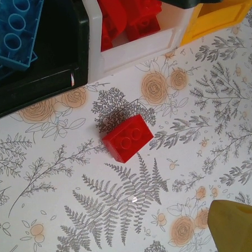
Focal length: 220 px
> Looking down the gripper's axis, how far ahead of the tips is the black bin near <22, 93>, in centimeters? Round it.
10 cm in the pointing direction.
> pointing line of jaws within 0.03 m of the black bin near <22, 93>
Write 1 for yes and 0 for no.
0
